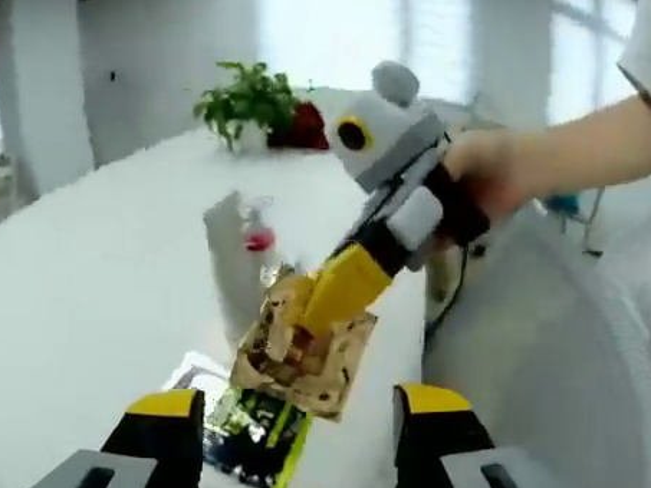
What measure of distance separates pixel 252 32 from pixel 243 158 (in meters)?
1.831

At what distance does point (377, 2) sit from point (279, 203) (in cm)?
214.3

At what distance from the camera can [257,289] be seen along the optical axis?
0.305 meters

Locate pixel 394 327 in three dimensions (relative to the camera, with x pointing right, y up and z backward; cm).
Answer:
(9.3, -11.0, -38.6)

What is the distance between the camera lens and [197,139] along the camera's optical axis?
1321 millimetres

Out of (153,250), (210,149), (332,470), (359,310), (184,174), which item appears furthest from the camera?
(210,149)

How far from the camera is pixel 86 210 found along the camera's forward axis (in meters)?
0.637

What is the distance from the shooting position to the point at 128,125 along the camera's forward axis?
2655mm

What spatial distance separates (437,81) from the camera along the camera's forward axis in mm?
2014

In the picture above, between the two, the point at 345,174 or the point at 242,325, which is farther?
the point at 345,174

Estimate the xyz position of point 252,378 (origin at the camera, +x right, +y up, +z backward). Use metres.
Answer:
(-0.035, -0.066, -0.136)

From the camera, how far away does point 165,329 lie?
1.135 ft

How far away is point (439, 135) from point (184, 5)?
10.066ft

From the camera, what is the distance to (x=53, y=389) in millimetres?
222

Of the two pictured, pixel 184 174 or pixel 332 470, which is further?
pixel 184 174

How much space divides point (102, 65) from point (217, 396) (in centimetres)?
379.9

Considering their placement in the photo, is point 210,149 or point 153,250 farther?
point 210,149

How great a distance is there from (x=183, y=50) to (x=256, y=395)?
9.837ft

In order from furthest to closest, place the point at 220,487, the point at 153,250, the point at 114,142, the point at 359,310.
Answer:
the point at 114,142, the point at 153,250, the point at 220,487, the point at 359,310

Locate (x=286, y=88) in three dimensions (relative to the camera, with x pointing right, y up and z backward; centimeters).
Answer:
(-13.1, 58.2, -102.6)

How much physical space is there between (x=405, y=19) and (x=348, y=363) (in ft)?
8.256

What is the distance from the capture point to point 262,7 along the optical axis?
193.0cm

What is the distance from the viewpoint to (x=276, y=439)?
0.241 meters
